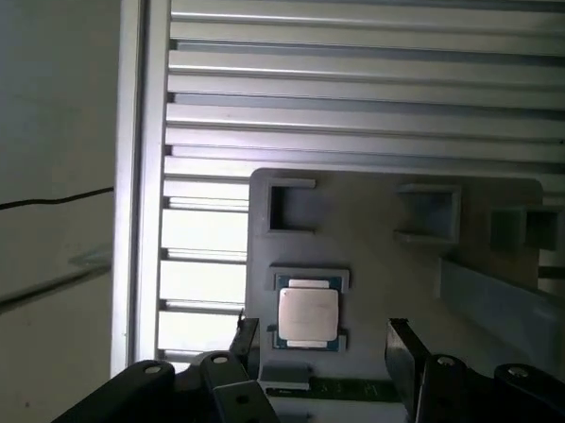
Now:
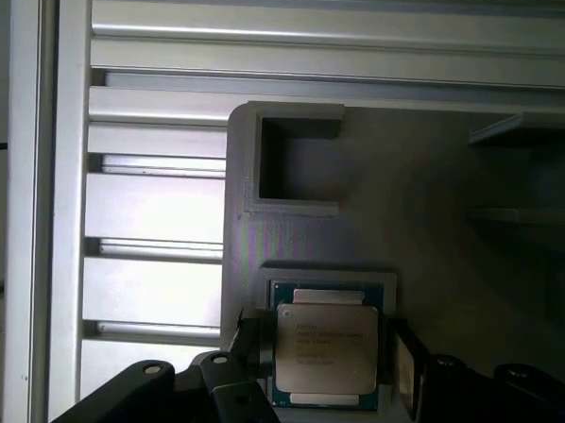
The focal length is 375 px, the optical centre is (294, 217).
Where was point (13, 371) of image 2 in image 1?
[117, 331]
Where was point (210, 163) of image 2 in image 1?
[238, 202]
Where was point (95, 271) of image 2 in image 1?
[167, 269]
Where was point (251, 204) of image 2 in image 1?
[266, 232]
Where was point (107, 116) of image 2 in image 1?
[174, 174]
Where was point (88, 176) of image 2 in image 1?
[163, 210]
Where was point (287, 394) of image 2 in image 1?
[285, 340]
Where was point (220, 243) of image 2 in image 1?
[245, 251]
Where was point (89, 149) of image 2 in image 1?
[164, 194]
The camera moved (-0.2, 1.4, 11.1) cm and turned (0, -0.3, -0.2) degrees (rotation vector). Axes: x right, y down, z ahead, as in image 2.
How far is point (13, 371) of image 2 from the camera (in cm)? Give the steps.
Match in image 1: (117, 331)
Lens distortion: small
With the camera's turn undone = (117, 331) rotated by (0, 0.3, 0.2) degrees = (119, 330)
Shift in x = 119 - 13 = 106 px
Pixels from centre = 119 - 294 = -175 px
Depth = (focal length * move right - pixels from centre * move ahead) / shift = (375 * (-0.2) - (-175) * 11.1) / 106 = (-75 - (-1942.5)) / 106 = 1867.5 / 106 = 17.6 cm
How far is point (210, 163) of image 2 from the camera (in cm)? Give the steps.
Match in image 1: (238, 202)
Lens distortion: small
With the camera's turn undone = (238, 202) rotated by (0, 0.3, 0.2) degrees = (240, 202)
Shift in y = 202 - 163 = 39 px
Pixels from centre = 202 - 217 = -15 px
Depth = (focal length * move down - pixels from centre * move ahead) / shift = (375 * 1.4 - (-15) * 11.1) / 39 = (525 - (-166.5)) / 39 = 691.5 / 39 = 17.7 cm
